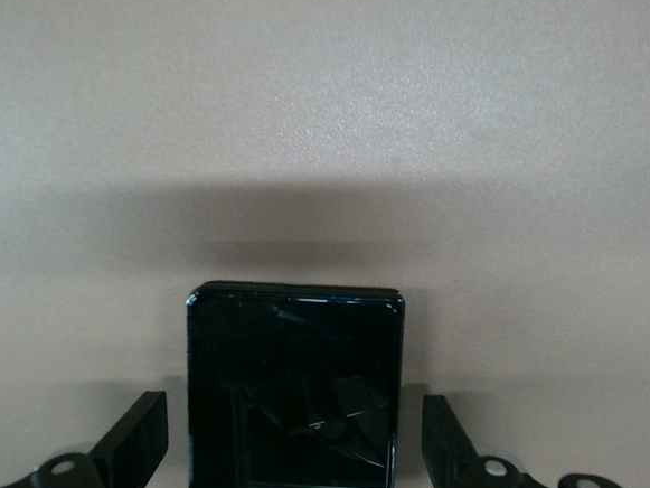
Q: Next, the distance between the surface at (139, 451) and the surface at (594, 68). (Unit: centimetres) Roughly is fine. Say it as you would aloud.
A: eighteen centimetres
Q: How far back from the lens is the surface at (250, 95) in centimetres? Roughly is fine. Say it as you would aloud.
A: fourteen centimetres
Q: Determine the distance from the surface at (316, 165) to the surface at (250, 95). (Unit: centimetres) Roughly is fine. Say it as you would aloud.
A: three centimetres
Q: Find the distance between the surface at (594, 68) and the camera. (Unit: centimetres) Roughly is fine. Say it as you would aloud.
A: thirteen centimetres
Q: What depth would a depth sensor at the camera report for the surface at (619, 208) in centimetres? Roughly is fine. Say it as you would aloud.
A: fourteen centimetres
